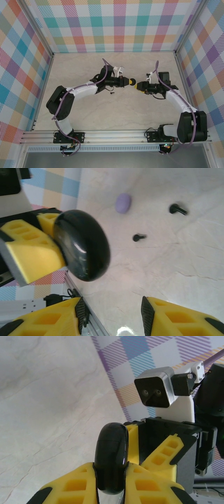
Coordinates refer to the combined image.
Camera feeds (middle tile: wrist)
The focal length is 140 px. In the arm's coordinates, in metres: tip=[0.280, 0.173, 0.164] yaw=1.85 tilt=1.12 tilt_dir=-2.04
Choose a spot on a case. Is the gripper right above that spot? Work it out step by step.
Case: at (82, 245)
Where the gripper would land: (213, 291)
Gap right in the picture ≈ 0.013 m, ignoring height (the point only appears left of the landing spot because of the viewpoint)
Gap up in the picture ≈ 0.035 m
Picture right, in the arm's axes = (cos(yaw), sin(yaw)) = (cos(1.85), sin(1.85)) = (-0.276, 0.961)
Picture up, in the arm's axes = (-sin(yaw), cos(yaw)) = (-0.961, -0.276)
Move = gap right × picture right + gap up × picture up = 0.013 × (-0.276, 0.961) + 0.035 × (-0.961, -0.276) = (-0.037, 0.003) m
Goal = tip + move = (0.280, 0.173) + (-0.037, 0.003) = (0.243, 0.176) m
Length of the move = √((-0.037)² + 0.003²) = 0.037 m
Lined up (within 0.02 m)? 0.037 ≥ 0.02, so no
